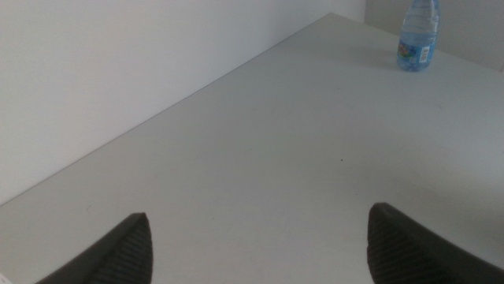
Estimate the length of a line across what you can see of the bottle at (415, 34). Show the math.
True span ≈ 6.2 cm
Endpoints: (401, 32), (436, 38)
Span in the image = √((436 − 401)² + (38 − 32)²) = 36 px
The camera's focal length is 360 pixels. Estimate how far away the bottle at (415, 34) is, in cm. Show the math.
Depth = focal length × true span ÷ span in the image = 360 × 6.2 ÷ 36 = 62.0 cm
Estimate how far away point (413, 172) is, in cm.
53.8
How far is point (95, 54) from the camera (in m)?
0.583
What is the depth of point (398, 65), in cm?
71.6
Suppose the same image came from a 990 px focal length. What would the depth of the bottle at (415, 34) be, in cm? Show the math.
Depth = focal length × true span ÷ span in the image = 990 × 6.2 ÷ 36 = 170.5 cm
